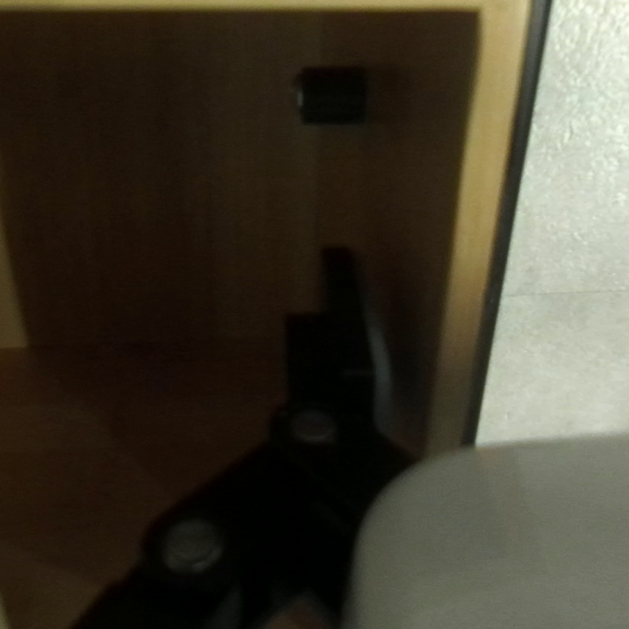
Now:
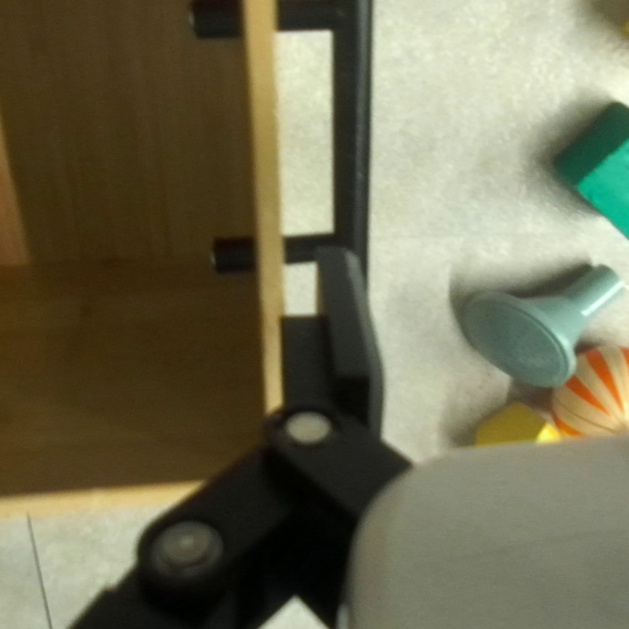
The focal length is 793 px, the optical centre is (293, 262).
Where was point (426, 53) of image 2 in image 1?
out of view
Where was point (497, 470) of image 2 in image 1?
on the gripper
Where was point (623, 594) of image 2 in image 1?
on the gripper
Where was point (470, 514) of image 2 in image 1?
on the gripper
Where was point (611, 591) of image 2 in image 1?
on the gripper
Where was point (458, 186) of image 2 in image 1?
out of view
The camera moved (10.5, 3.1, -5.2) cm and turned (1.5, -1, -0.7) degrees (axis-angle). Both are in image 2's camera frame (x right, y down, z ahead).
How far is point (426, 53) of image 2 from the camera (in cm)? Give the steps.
In image 1: out of view, so can't triangulate
Depth ≈ 31.3 cm
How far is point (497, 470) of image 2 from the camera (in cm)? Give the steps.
In image 1: it moves with the camera, so can't triangulate
Depth ≈ 8.1 cm
